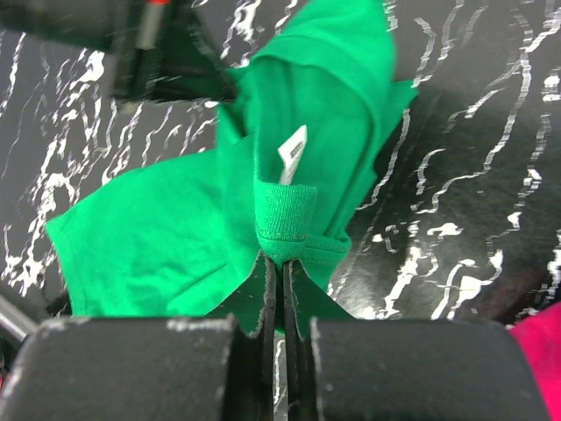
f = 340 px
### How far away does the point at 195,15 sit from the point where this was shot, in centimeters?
20.3

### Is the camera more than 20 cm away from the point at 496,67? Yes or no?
Yes

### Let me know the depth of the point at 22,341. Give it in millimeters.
411

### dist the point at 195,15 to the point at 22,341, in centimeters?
43.3

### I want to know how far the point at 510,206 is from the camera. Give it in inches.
10.2

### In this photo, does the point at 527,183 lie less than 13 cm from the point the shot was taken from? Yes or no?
No

